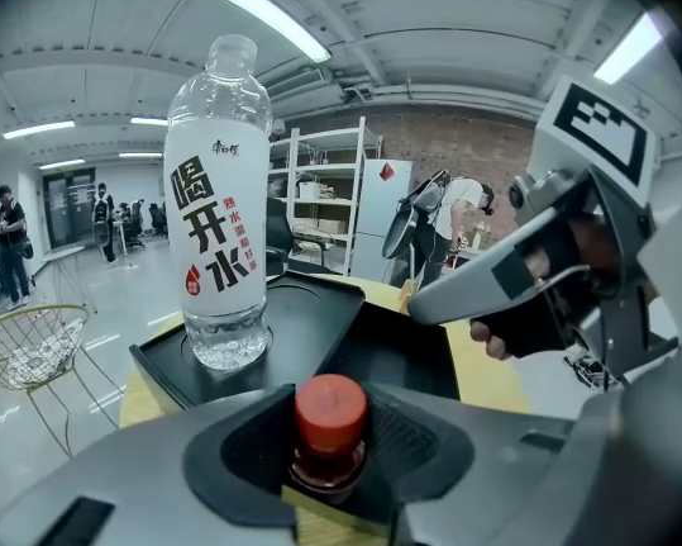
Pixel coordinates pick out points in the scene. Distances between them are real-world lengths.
1. Compute the norm of the vector from the spot at (342, 333) to the spot at (389, 217).
2.07 metres.
2. I need to know: is the spot at (470, 141) over 1 metre from the camera? Yes or no?
Yes.
3. distance the spot at (389, 142) and the spot at (454, 152)
0.87 metres.
